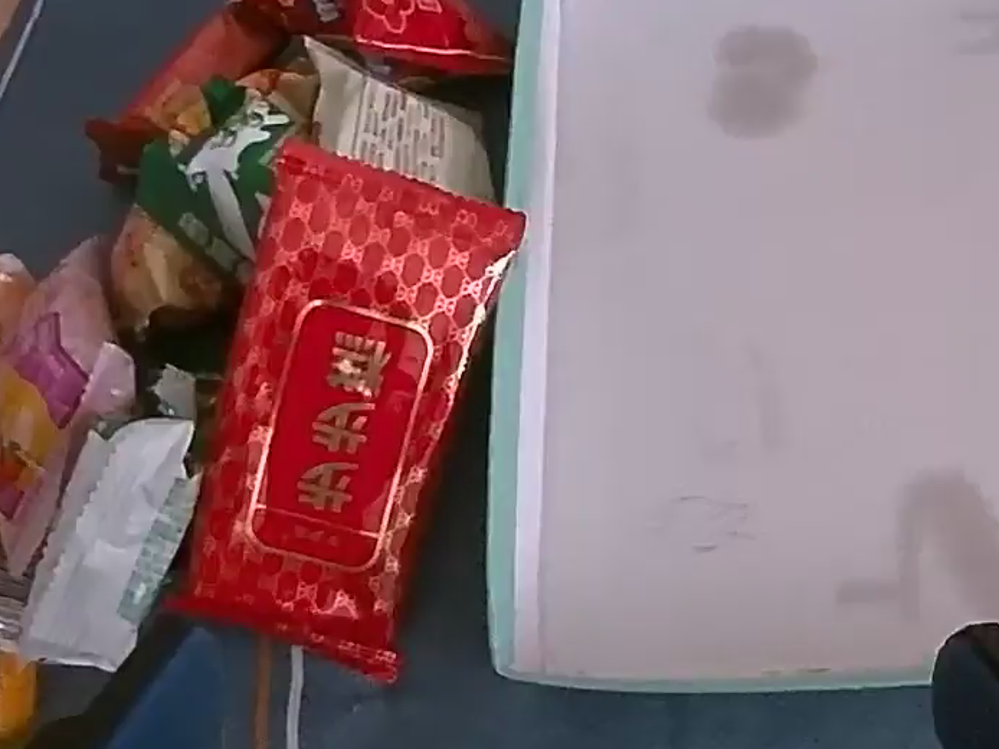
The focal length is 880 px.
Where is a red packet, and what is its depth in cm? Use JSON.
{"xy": [374, 287], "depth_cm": 19.7}
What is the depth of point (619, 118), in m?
0.260
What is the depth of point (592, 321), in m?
0.236
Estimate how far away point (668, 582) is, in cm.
20.6
